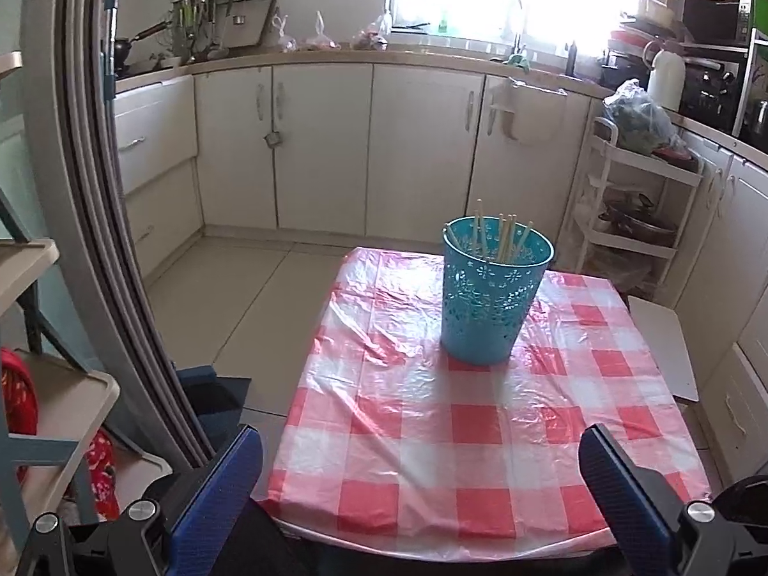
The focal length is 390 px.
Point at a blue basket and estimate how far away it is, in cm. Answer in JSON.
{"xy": [486, 298], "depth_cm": 43.3}
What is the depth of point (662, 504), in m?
0.068
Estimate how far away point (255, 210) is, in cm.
146.6
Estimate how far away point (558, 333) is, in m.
0.571
